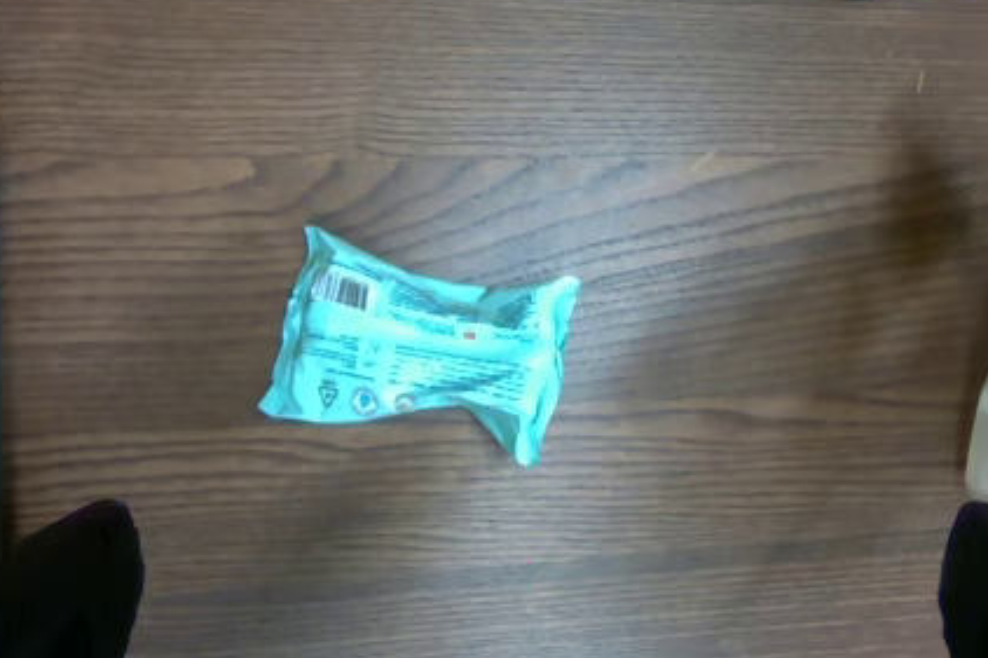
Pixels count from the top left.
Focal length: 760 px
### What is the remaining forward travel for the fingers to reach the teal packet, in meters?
0.209 meters

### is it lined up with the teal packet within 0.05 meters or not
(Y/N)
N

